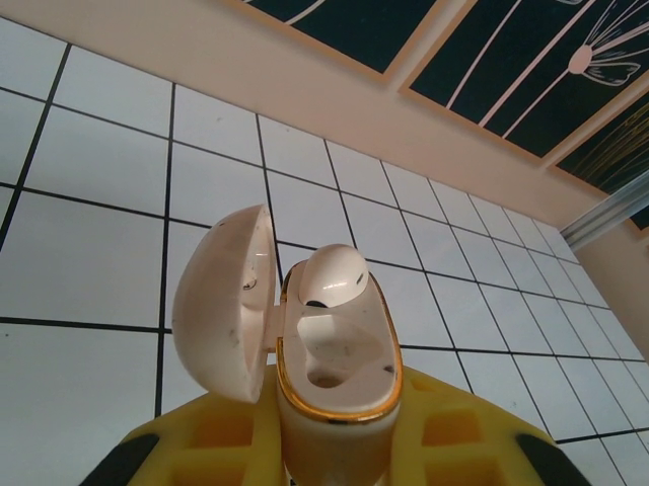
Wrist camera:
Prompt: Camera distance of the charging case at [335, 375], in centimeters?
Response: The charging case at [335, 375] sits about 7.2 centimeters away.

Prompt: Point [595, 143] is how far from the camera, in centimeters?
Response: It's about 66.2 centimeters away.

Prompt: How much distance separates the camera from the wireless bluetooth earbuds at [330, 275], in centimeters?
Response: 8.5 centimeters, roughly.

